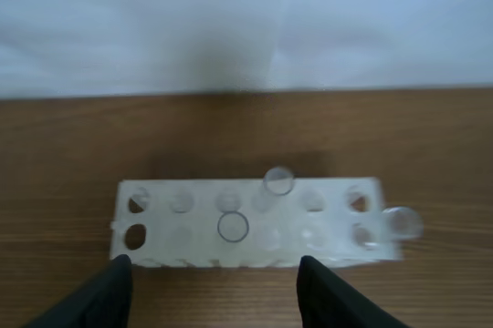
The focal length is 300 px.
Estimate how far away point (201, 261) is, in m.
0.193
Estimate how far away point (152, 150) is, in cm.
32.2
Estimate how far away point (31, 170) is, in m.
0.318
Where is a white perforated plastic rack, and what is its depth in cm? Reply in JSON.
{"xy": [246, 241], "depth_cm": 19.5}
